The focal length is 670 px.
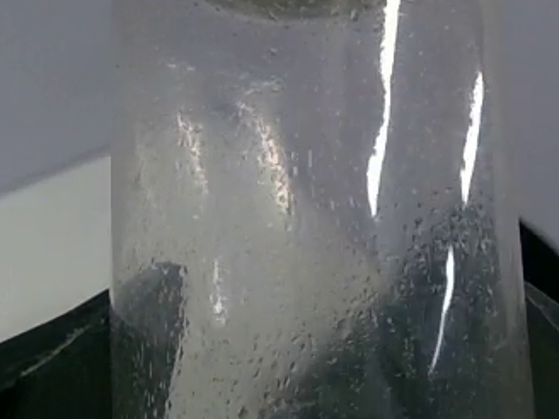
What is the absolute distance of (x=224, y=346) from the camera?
0.094 m

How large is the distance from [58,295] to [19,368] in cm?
44.2

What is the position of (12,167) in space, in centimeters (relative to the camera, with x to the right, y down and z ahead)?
(-18.9, -3.0, 50.7)

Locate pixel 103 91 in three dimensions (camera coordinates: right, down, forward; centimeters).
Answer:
(-13.0, -8.8, 52.1)

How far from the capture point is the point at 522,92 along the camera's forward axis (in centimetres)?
77.9

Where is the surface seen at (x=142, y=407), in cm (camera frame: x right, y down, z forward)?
(-2.0, 2.9, 10.0)

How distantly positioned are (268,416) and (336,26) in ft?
0.190

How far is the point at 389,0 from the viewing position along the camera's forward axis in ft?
0.337

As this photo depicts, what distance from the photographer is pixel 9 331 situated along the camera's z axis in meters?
0.470

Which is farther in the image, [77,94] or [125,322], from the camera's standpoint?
[77,94]

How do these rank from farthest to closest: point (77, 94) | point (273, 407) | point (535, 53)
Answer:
point (535, 53) > point (77, 94) > point (273, 407)

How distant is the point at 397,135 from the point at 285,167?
0.017 m

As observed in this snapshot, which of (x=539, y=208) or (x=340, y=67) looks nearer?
(x=340, y=67)

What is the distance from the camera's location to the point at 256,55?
0.103 m

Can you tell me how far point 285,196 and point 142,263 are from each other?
0.024 meters

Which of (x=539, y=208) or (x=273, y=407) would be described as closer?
(x=273, y=407)

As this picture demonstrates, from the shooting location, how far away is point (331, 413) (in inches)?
3.57

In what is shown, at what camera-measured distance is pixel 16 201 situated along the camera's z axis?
55.0cm

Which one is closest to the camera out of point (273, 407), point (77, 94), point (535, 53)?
point (273, 407)

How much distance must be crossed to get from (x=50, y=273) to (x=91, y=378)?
17.45 inches

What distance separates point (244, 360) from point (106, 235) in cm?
51.4

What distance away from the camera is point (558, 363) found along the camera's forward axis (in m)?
0.097

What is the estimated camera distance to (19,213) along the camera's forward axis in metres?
0.547
